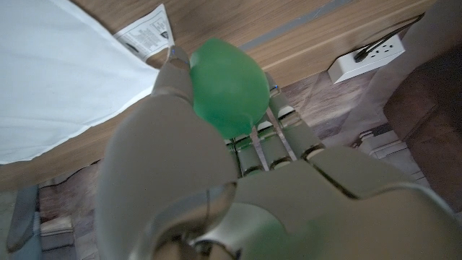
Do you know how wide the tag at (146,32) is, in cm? That'd be about 4.3 cm.
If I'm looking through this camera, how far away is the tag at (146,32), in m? Roughly 0.189 m.
